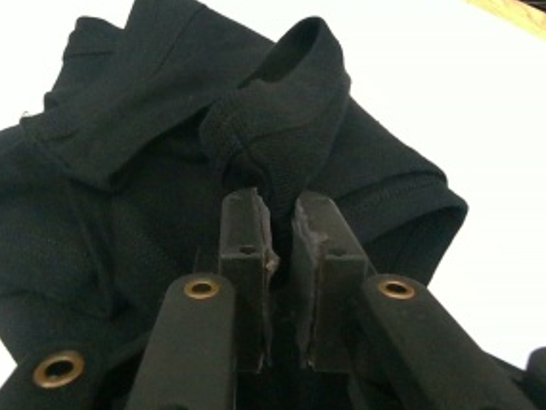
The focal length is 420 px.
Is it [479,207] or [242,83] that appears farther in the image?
[479,207]

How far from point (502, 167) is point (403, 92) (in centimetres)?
7.1

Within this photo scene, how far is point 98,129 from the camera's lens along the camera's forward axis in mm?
163

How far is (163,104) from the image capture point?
16.9 cm

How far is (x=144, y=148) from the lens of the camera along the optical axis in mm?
160

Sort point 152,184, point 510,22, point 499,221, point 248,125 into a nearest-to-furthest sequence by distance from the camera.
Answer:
point 248,125
point 152,184
point 499,221
point 510,22

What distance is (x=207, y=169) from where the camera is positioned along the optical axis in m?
0.158

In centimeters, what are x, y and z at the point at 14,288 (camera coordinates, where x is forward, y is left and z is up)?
(14.6, 9.6, -3.1)

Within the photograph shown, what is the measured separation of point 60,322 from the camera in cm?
14.2

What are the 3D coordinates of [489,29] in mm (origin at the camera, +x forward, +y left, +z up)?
(328, -162, 132)

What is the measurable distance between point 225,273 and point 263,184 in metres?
0.050

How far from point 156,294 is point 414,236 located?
93 millimetres

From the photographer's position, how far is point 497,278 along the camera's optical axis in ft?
0.636

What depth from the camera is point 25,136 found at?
0.164 meters

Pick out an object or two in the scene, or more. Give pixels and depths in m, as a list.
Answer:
- black cloth [278, 136]: 0.127 m

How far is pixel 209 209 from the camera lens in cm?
14.9

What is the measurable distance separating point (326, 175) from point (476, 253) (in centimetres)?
9.7

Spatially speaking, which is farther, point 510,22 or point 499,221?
point 510,22
